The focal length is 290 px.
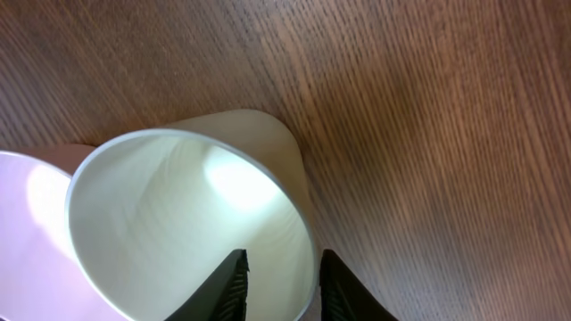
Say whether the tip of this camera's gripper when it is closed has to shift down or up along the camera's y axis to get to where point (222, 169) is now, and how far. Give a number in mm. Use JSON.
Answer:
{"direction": "up", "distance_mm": 29}

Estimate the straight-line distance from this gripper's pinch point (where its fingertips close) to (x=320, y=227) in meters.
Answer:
0.084

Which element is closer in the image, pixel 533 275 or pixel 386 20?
pixel 386 20

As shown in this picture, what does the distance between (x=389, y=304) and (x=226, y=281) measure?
0.527ft

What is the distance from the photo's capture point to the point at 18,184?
7.23 inches

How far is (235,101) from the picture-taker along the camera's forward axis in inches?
6.12

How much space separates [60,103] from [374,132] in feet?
0.590

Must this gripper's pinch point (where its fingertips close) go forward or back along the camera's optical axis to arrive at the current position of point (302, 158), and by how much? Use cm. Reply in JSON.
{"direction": "forward", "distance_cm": 6.3}

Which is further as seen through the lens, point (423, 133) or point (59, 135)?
point (59, 135)

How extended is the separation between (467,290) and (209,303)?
0.185 m

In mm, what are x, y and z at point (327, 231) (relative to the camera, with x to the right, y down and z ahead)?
(25, 43, 177)

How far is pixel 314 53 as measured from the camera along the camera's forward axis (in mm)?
143

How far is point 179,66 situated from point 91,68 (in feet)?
0.168

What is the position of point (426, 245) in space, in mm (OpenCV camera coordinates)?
(84, 51, 173)

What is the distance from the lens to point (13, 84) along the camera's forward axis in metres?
0.166

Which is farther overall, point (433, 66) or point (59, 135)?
point (59, 135)

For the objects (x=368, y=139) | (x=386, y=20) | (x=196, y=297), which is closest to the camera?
(x=196, y=297)

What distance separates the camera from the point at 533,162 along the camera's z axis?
0.150 m

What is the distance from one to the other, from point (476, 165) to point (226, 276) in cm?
14.4

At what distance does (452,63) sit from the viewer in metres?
0.138

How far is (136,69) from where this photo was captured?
155 mm

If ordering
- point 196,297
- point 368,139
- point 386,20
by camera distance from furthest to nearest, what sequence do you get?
point 368,139, point 386,20, point 196,297

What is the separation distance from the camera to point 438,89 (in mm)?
143

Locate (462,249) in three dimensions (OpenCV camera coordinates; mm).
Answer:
(105, 52, 171)

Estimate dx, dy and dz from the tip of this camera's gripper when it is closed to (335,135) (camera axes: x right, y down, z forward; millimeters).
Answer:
(28, -47, 61)

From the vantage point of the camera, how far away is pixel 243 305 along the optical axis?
0.086 m

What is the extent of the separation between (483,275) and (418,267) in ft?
0.128
